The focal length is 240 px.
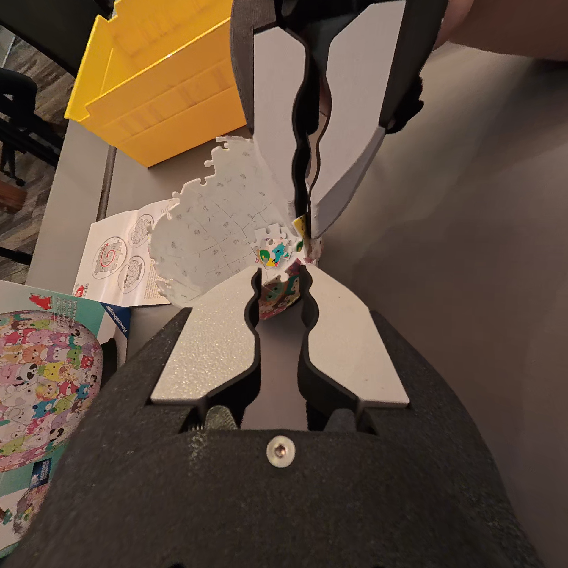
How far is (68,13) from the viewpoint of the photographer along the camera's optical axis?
0.879 m

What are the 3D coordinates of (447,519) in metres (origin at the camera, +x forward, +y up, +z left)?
(0.041, -0.041, -0.028)

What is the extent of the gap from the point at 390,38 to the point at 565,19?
6.88 inches

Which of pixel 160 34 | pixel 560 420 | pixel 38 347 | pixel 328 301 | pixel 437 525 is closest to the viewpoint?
pixel 437 525

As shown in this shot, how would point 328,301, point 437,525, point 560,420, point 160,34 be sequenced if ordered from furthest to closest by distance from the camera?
point 160,34 → point 560,420 → point 328,301 → point 437,525

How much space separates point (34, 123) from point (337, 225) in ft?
9.071

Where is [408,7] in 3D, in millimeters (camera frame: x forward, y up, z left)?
(87, 101, -46)

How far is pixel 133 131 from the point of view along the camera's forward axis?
31.0cm

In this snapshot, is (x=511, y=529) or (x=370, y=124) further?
(x=370, y=124)

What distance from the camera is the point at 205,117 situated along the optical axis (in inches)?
11.76

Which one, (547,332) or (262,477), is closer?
(262,477)

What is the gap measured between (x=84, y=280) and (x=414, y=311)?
42.1cm

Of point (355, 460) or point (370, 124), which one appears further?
point (370, 124)

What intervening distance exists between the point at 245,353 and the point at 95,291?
0.348 m

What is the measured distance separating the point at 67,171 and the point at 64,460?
2.048 feet

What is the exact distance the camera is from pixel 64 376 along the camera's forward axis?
0.218 metres

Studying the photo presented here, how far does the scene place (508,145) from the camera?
19.5cm

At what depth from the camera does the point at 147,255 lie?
0.311 meters

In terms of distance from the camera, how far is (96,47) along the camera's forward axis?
337mm

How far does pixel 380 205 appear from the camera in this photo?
22.0cm

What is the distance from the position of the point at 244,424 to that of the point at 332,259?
165 mm

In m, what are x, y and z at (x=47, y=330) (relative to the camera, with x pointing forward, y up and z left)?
(0.214, -0.042, 0.211)

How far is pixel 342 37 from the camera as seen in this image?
97 millimetres
